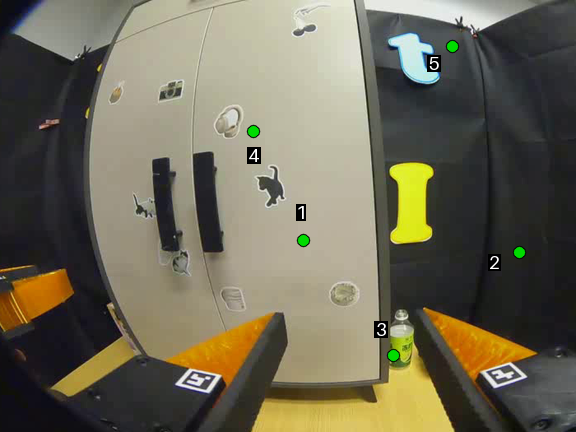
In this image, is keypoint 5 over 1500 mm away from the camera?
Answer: No
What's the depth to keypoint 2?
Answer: 602 mm
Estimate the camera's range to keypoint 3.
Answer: 515 mm
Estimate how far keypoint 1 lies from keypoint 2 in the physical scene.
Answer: 769 mm
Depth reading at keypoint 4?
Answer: 323 mm
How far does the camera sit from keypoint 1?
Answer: 335 mm
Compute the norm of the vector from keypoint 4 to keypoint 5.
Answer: 1040 mm
